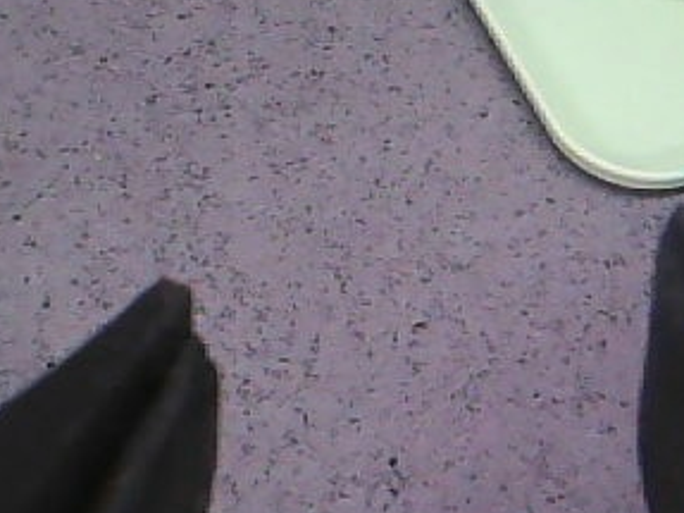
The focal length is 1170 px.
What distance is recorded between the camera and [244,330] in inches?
13.76

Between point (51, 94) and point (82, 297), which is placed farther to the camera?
point (51, 94)

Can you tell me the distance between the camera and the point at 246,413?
0.34 meters

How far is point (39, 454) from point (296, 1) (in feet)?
1.14

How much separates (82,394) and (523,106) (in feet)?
1.02

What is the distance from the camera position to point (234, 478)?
0.33 metres

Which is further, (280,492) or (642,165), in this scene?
(642,165)

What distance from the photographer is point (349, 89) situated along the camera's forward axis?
15.59 inches

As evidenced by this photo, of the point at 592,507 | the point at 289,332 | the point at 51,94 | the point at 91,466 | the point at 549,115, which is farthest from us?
the point at 51,94

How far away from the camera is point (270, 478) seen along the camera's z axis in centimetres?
32.7

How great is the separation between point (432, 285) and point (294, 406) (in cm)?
5.5

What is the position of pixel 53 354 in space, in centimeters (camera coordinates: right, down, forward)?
(-8.1, 2.7, 34.7)

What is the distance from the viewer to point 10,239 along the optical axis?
368 millimetres

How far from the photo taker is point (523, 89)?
384mm

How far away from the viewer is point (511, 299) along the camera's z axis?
0.35 metres

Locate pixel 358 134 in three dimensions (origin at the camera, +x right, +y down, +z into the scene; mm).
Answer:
(5, -40, 386)

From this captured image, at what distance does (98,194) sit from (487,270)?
0.12m

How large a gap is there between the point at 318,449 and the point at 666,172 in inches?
5.44

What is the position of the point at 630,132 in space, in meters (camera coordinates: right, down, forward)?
(0.096, -0.041, 0.380)

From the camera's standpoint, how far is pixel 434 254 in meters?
0.36

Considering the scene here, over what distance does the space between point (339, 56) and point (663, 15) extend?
118 millimetres

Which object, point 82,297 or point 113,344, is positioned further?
point 82,297

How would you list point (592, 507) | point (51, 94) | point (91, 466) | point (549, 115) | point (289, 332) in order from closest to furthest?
1. point (91, 466)
2. point (592, 507)
3. point (289, 332)
4. point (549, 115)
5. point (51, 94)
